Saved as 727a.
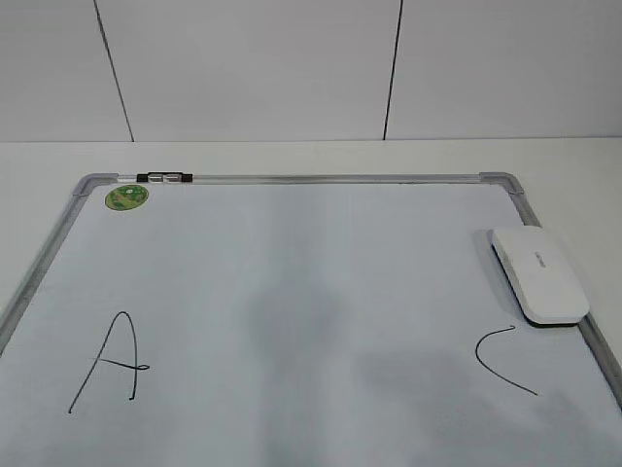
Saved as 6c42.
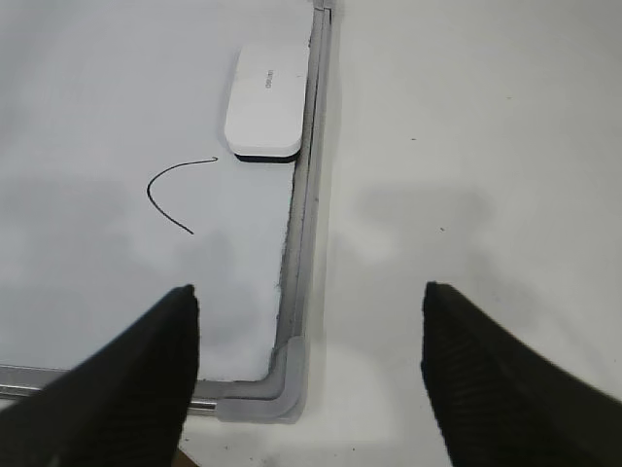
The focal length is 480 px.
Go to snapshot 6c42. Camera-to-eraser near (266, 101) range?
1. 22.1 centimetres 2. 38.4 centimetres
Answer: 2
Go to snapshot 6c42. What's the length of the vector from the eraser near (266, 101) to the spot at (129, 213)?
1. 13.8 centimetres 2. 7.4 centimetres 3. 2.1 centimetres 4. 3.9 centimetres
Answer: 1
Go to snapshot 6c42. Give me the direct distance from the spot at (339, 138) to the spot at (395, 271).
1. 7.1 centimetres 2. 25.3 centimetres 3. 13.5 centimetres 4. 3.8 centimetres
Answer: 3
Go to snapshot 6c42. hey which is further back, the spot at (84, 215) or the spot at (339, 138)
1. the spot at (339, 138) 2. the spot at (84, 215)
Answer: 1
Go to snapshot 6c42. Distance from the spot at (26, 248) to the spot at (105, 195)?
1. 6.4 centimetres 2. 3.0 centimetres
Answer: 1
